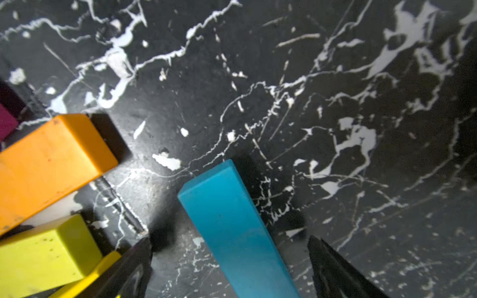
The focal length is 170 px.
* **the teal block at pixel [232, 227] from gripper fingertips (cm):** 2
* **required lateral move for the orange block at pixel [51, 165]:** left
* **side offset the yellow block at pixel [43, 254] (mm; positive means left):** 93
